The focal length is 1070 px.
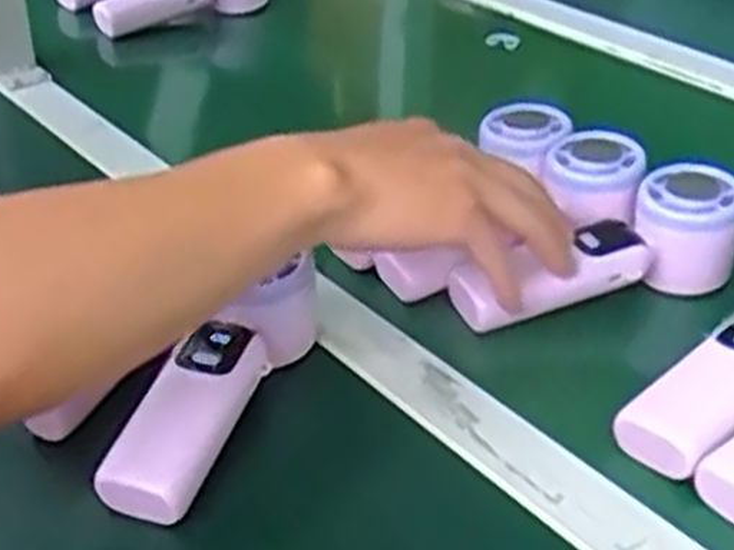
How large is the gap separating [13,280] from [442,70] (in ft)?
2.71

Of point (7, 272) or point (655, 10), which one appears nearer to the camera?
point (7, 272)

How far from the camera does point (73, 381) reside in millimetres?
398

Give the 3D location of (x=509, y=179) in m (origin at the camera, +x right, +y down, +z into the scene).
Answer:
(0.069, -0.046, 0.532)

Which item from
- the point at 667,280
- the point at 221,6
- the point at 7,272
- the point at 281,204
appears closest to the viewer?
the point at 7,272

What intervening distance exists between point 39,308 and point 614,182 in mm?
361

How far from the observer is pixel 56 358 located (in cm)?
38.8

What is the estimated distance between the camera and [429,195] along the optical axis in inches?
19.73

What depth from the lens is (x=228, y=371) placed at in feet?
1.60

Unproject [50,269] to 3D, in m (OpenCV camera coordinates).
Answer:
(-0.116, -0.002, 0.388)

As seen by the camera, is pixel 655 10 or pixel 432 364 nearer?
pixel 432 364

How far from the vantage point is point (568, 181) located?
2.047ft

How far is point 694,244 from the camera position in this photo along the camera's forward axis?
59.7cm

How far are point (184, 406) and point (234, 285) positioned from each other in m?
0.07

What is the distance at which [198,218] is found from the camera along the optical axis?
1.415ft

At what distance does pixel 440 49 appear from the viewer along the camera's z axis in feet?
3.69

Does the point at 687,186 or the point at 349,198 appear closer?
the point at 349,198

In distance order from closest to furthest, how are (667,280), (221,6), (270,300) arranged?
(270,300), (667,280), (221,6)

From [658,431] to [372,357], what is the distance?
0.471ft

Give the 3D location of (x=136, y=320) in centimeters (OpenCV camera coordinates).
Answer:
(-8.9, 1.7, 40.9)

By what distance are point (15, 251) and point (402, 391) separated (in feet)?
0.72

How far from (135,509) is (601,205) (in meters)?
0.33

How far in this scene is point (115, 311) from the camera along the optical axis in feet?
1.31
